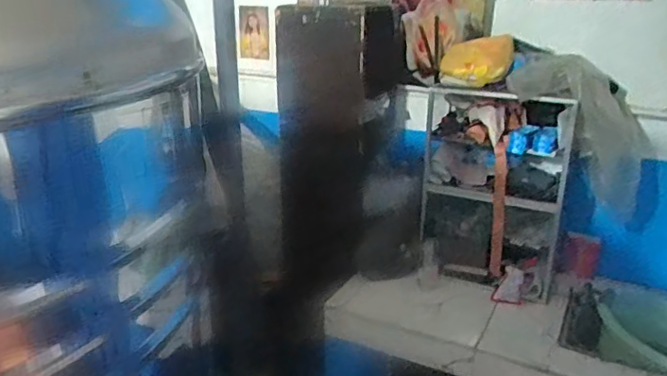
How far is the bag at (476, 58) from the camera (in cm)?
170.7
